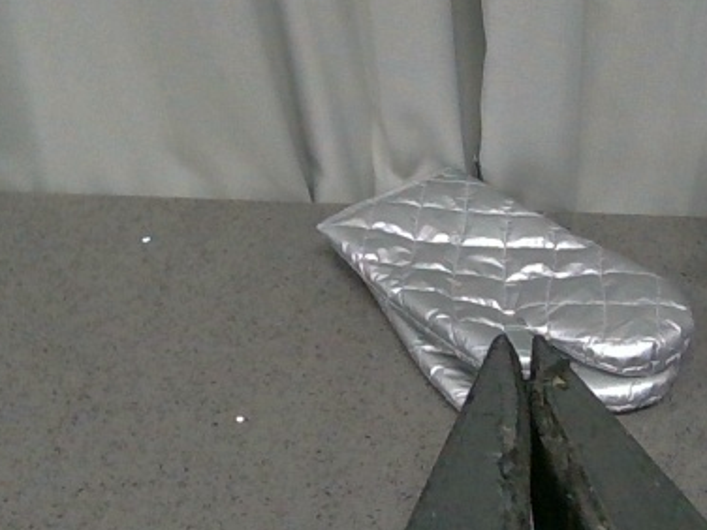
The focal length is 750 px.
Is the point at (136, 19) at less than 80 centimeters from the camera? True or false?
True.
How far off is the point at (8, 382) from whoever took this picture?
Maybe 52.2 centimeters.
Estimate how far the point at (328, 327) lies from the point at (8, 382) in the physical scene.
That's roughly 21.2 centimeters.
